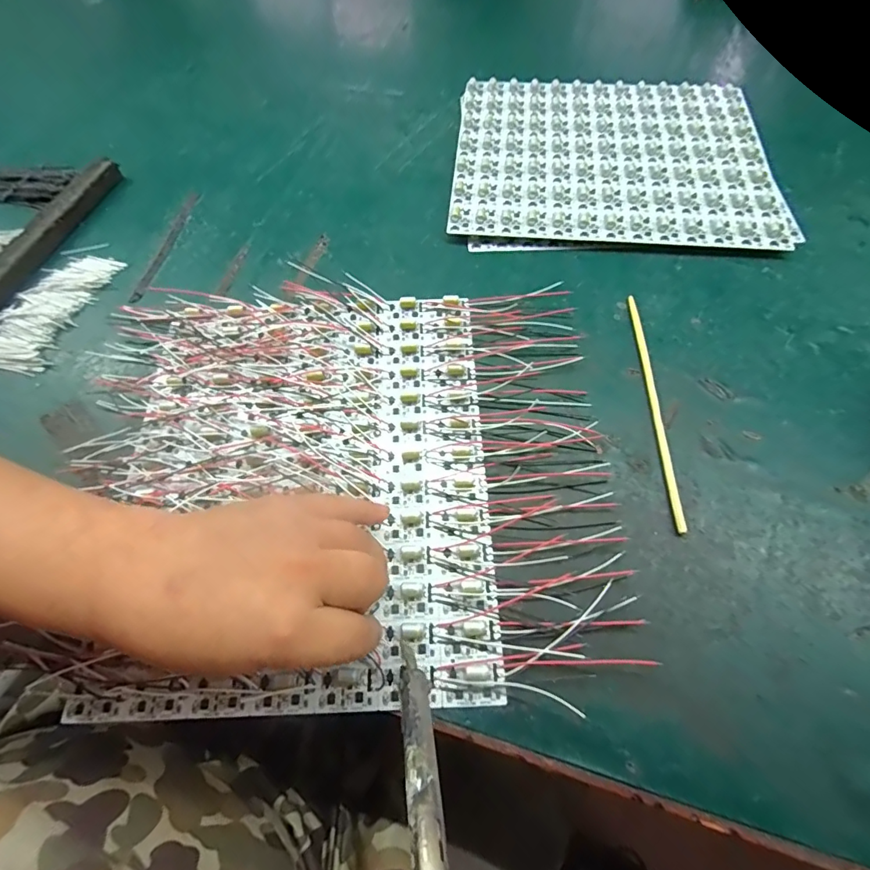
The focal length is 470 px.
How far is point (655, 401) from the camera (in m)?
0.333
